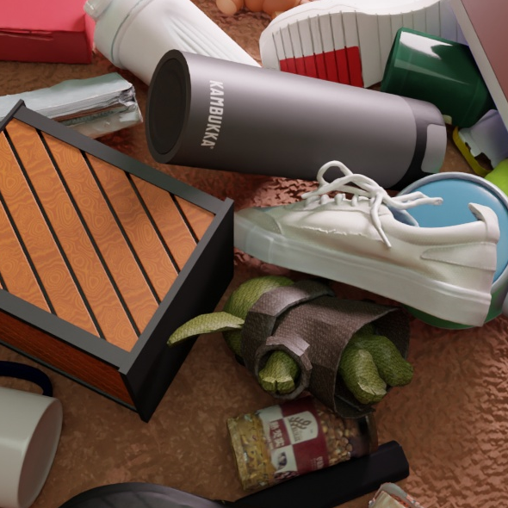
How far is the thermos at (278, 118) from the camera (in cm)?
63.5
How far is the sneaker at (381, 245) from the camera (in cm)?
61.0
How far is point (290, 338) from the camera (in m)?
0.547
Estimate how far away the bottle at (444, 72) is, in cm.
72.9
